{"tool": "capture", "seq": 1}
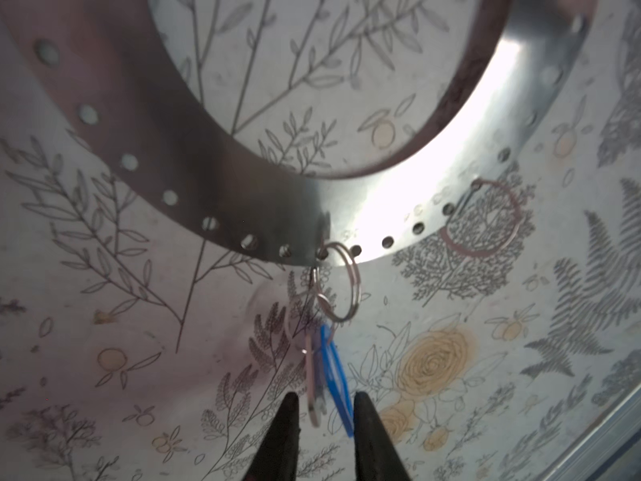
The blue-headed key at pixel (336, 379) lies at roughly 99 millimetres from the camera.
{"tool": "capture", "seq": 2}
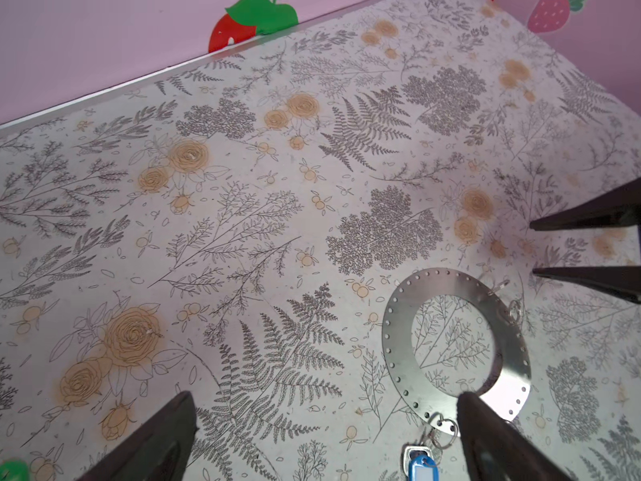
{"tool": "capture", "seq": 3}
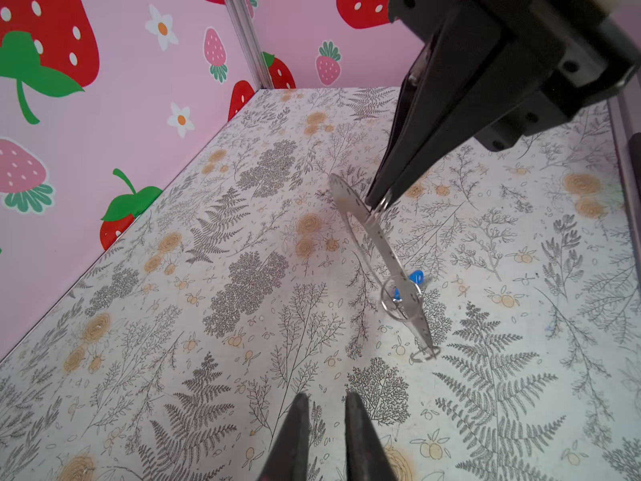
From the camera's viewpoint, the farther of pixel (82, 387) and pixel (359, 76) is pixel (359, 76).
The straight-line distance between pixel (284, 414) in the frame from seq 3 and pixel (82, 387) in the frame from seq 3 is 269 millimetres.
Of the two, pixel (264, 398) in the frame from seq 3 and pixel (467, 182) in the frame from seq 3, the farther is pixel (467, 182) in the frame from seq 3.
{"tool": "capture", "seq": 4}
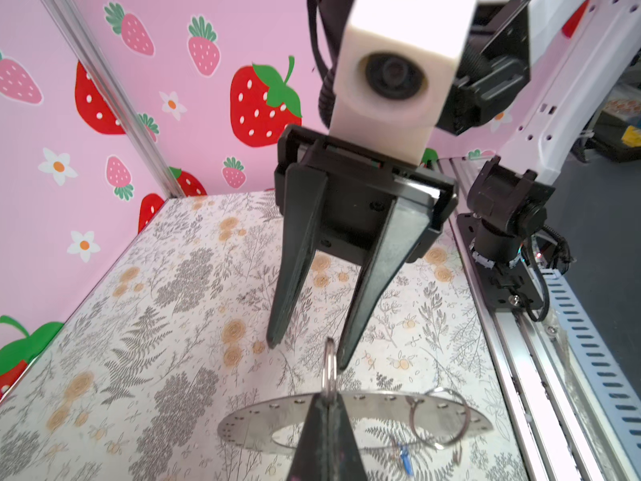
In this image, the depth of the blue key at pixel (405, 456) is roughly 279 millimetres.
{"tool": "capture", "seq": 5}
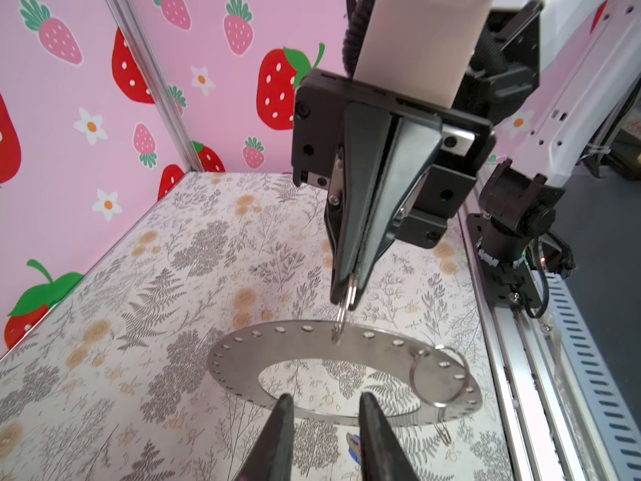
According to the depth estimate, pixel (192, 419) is 332 millimetres from the camera.
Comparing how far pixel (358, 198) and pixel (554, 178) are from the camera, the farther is pixel (554, 178).
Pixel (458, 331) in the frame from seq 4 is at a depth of 364 millimetres.
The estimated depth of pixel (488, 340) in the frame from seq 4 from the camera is 349 millimetres.
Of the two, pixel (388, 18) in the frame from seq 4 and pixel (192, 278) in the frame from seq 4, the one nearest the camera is pixel (388, 18) in the frame from seq 4.
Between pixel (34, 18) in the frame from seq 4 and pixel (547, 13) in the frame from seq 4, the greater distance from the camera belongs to pixel (34, 18) in the frame from seq 4.
